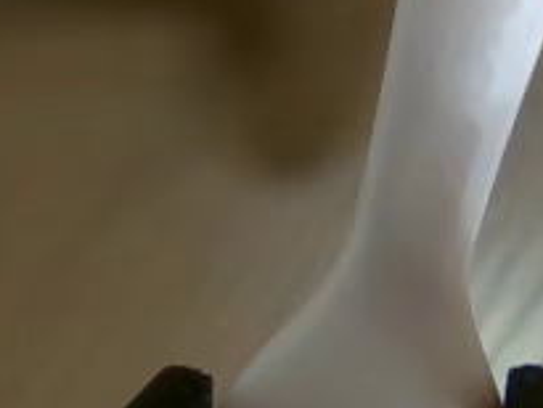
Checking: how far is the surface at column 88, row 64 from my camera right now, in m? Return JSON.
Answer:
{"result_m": 0.162}
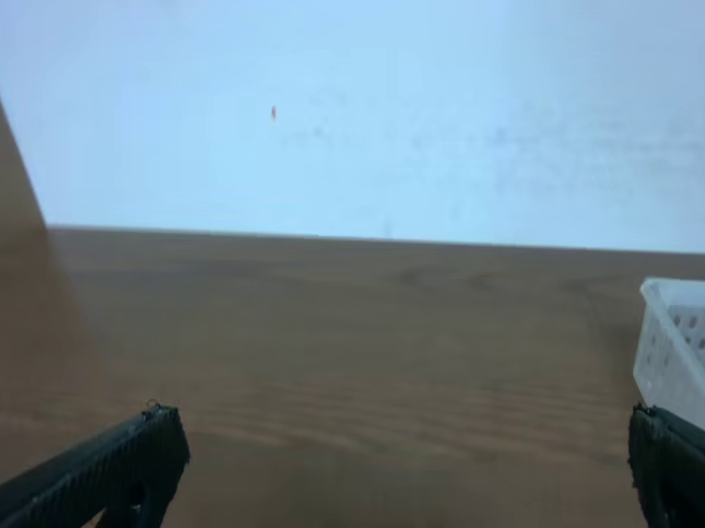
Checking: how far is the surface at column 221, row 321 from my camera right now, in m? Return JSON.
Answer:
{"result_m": 0.492}
